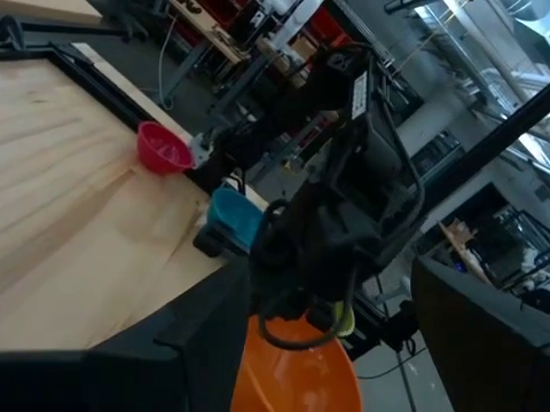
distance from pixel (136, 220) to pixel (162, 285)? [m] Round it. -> about 0.1 metres
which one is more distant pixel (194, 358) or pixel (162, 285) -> pixel (162, 285)
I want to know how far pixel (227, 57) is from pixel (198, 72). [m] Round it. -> about 1.1 metres
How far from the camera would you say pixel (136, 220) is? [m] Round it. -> about 0.6 metres
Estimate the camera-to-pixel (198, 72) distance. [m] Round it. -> about 3.5 metres
